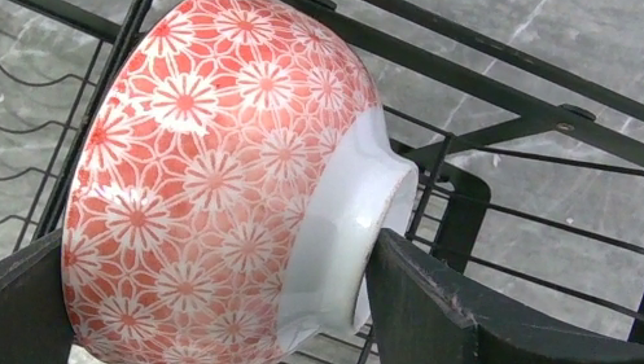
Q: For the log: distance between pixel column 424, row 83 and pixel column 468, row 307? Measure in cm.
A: Around 37.6 cm.
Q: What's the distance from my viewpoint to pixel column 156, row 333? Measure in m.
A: That's 0.115 m.
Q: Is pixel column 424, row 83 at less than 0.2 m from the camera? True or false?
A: false
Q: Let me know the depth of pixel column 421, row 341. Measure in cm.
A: Roughly 9.5 cm from the viewpoint.
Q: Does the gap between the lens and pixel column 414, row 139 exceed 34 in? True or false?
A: false
